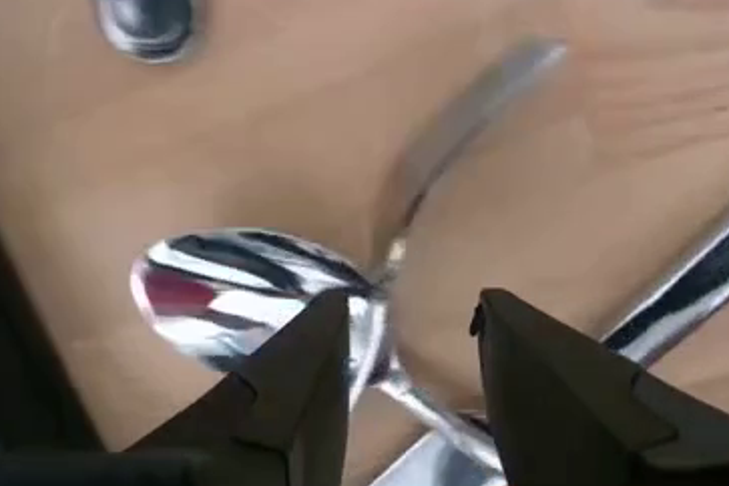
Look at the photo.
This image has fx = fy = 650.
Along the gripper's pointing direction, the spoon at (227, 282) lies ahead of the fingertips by 0.018 meters.
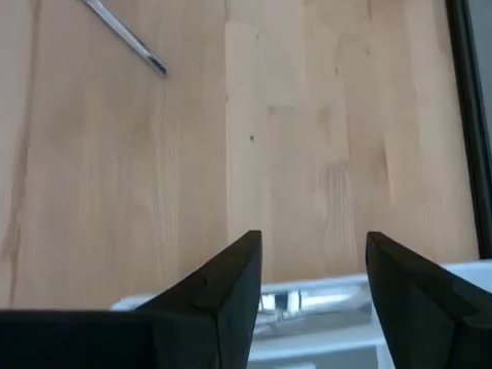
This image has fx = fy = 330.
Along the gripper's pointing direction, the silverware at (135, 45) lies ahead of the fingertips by 0.290 meters.
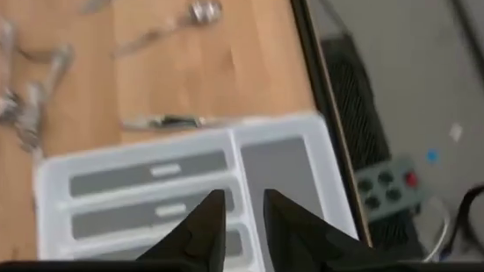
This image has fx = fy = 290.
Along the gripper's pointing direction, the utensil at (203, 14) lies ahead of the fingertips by 0.424 meters.
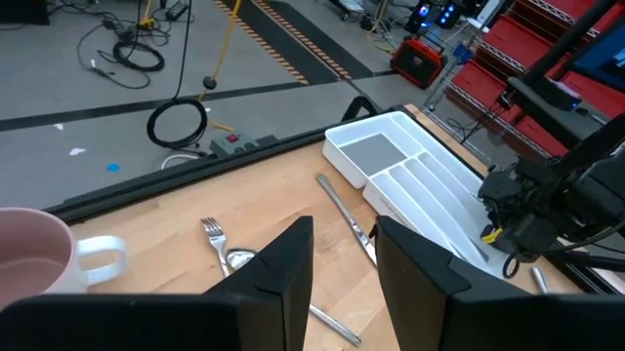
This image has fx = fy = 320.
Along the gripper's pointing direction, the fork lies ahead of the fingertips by 0.271 meters.
